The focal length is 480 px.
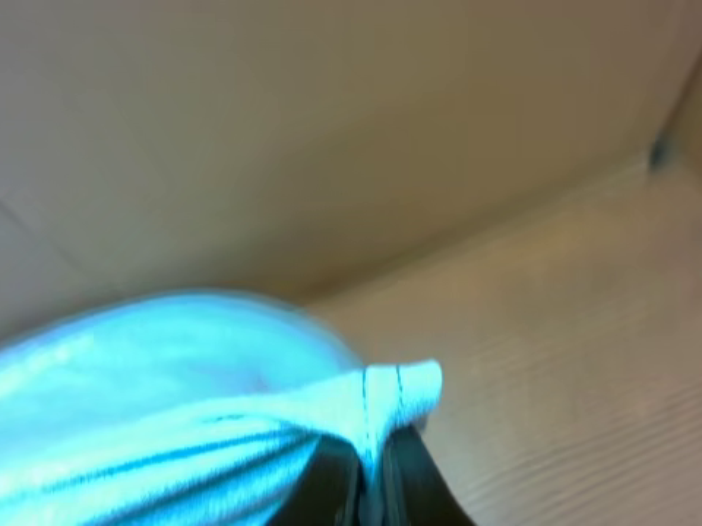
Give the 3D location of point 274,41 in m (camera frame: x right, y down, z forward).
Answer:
(-0.052, -0.151, 0.324)

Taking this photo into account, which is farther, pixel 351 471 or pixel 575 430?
pixel 575 430

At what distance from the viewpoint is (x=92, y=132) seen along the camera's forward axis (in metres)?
0.328

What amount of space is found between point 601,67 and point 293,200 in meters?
0.334

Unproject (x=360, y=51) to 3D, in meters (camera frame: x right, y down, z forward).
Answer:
(0.008, -0.159, 0.355)

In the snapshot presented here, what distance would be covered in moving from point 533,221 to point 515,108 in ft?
0.611

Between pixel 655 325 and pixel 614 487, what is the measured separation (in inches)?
7.08

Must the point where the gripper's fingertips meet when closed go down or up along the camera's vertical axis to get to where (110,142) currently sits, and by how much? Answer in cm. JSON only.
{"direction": "up", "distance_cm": 11.9}

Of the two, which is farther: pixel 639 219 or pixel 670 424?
pixel 639 219

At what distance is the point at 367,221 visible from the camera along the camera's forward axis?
51.2cm

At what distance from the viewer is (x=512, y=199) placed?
579 millimetres

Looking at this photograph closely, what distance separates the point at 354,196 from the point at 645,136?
1.290ft

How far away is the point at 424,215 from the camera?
21.33 inches

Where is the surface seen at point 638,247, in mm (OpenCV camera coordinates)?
(345, -18, 552)

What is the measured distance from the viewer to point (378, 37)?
1.148 ft

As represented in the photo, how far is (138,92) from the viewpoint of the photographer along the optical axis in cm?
31.8

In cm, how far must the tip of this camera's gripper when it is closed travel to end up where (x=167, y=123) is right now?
31.3

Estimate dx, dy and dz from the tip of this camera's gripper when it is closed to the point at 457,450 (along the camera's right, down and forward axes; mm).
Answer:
(103, 153, 375)

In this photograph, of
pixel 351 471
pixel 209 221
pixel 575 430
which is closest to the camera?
pixel 351 471

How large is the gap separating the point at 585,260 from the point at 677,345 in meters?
0.133

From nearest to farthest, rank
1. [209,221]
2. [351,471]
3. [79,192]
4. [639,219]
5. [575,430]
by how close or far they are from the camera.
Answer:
[351,471] < [79,192] < [209,221] < [575,430] < [639,219]

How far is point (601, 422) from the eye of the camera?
45.6 centimetres

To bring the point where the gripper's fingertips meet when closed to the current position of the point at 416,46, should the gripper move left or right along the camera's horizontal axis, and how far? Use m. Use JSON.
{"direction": "right", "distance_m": 0.048}

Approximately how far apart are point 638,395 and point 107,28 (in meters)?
0.541

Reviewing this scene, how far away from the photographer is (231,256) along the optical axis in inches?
18.77

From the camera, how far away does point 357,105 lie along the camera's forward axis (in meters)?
0.392

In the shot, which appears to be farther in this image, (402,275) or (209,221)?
(402,275)
